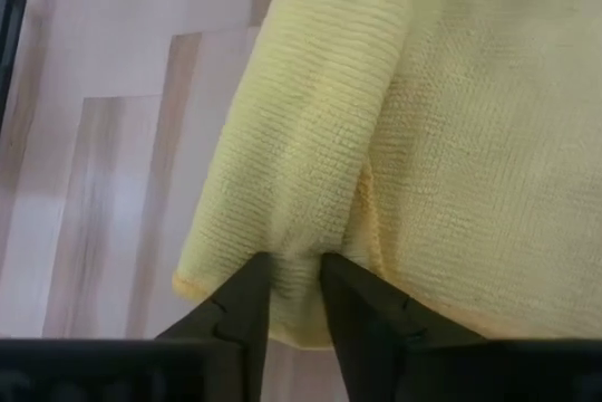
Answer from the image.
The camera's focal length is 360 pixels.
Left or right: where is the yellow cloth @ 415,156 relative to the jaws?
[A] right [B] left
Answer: [A]
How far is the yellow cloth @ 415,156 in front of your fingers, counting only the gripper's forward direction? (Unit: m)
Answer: 0.007 m
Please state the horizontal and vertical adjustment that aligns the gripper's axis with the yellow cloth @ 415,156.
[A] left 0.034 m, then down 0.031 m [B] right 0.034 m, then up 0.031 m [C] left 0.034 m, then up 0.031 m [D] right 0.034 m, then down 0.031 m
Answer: [B]
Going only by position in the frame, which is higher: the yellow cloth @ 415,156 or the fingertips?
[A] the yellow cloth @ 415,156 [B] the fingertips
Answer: [A]
